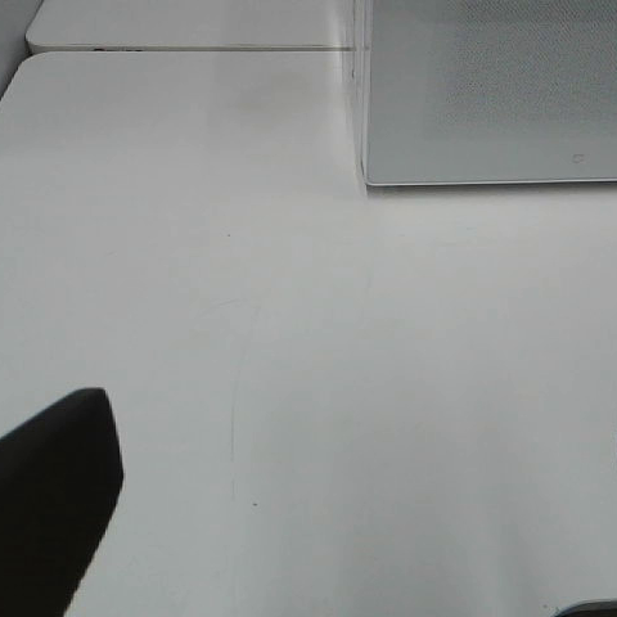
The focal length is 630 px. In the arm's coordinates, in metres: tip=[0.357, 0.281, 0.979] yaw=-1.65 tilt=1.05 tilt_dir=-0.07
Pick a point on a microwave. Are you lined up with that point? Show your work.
Microwave: pixel (478, 90)
Going straight down, the gripper lands: below the image
Error right in the image ≈ 0.083 m
Error up in the image ≈ 0.363 m
Image right, in the arm's axes = (cos(yaw), sin(yaw)) = (cos(-1.65), sin(-1.65)) = (-0.079, -0.997)
Image up, in the arm's axes = (-sin(yaw), cos(yaw)) = (0.997, -0.079)
Move = error right × image right + error up × image up = 0.083 × (-0.079, -0.997) + 0.363 × (0.997, -0.079) = (0.355, -0.111) m
New position = tip + move = (0.357, 0.281) + (0.355, -0.111) = (0.712, 0.170) m
Length of the move = √(0.355² + (-0.111)²) = 0.372 m
Lined up (within 0.02 m)? 0.372 ≥ 0.02, so no
